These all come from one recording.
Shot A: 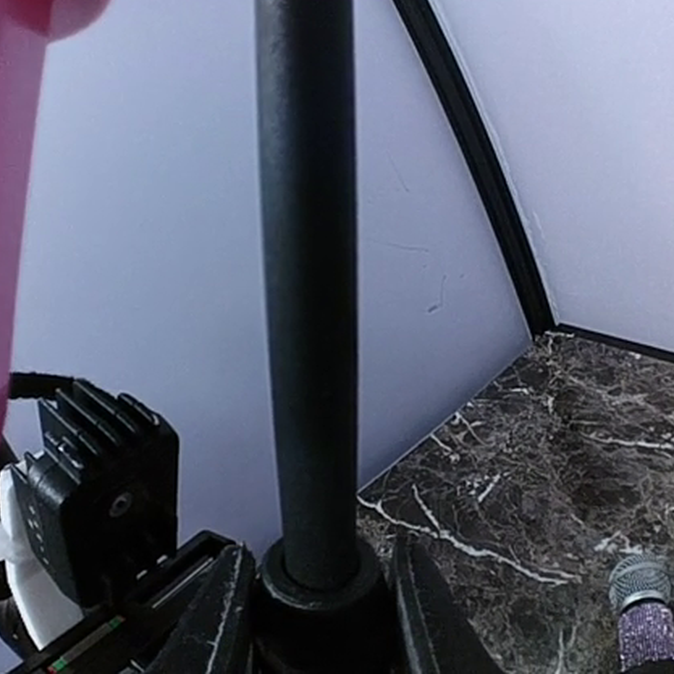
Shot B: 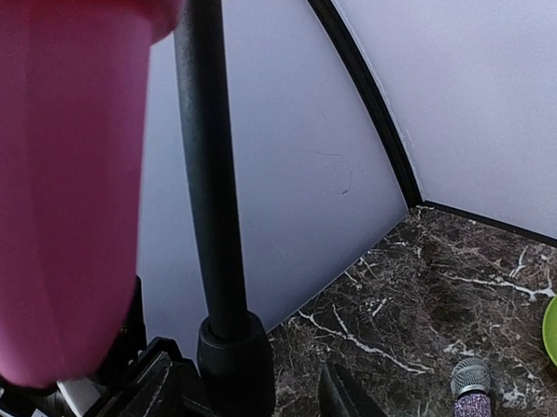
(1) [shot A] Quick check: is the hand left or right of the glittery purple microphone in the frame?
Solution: left
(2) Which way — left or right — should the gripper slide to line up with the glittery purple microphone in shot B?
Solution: right
